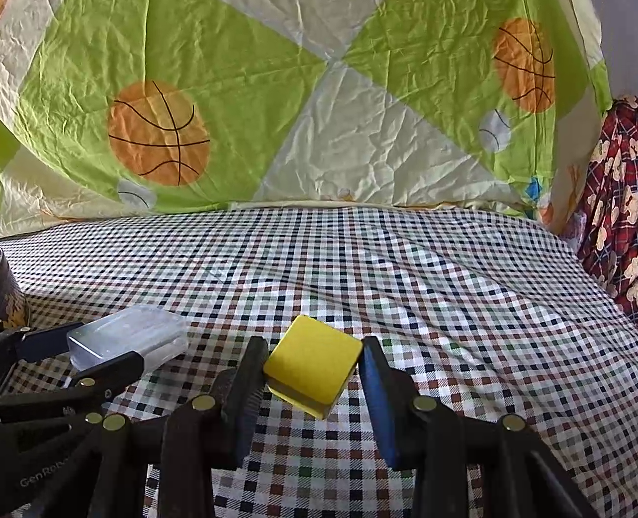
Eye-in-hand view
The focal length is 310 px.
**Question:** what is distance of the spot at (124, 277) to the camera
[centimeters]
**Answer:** 28.6 centimeters.

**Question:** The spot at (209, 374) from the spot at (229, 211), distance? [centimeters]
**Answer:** 29.3 centimeters.

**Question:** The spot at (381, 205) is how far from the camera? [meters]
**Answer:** 0.436 meters.

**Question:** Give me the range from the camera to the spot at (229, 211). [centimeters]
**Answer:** 43.4 centimeters.

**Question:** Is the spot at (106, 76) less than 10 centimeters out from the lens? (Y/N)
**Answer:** N.

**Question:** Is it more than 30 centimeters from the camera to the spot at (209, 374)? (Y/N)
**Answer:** N.

